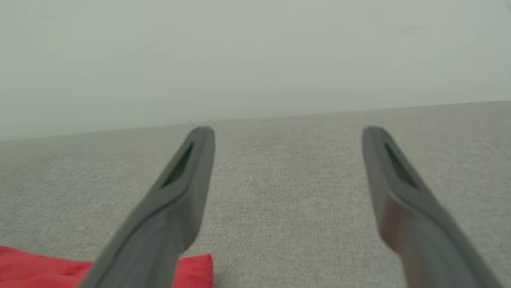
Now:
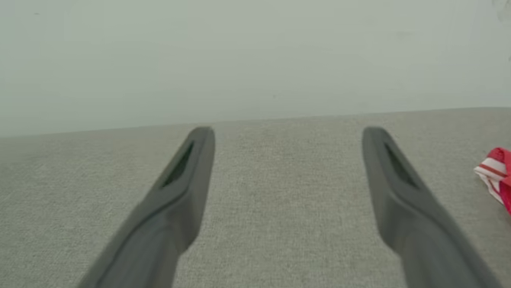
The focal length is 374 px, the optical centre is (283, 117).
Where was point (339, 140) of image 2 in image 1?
[349, 137]
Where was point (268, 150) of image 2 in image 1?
[278, 148]
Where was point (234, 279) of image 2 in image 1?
[246, 279]
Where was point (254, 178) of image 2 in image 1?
[264, 176]
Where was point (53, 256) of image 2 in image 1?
[65, 257]
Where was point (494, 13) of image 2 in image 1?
[504, 5]
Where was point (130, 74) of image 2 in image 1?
[138, 74]
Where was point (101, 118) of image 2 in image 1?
[109, 119]
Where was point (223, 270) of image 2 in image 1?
[235, 269]
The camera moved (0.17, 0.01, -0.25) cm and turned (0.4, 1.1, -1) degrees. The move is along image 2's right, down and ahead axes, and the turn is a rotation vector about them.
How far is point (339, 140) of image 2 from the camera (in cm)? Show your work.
Match in image 1: (349, 137)
Lens distortion: small
Without the rotation = (349, 137) rotated by (-0.4, -1.1, 1) degrees = (341, 141)
Shift in x = 341 - 339 = 2 px, too small to triangulate
Depth by eye ~ 44.1 cm
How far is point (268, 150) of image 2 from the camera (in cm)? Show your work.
Match in image 1: (278, 148)
Lens distortion: small
Without the rotation = (278, 148) rotated by (-0.4, -1.1, 1) degrees = (270, 150)
Shift in x = 270 - 268 = 2 px, too small to triangulate
Depth by eye ~ 42.9 cm
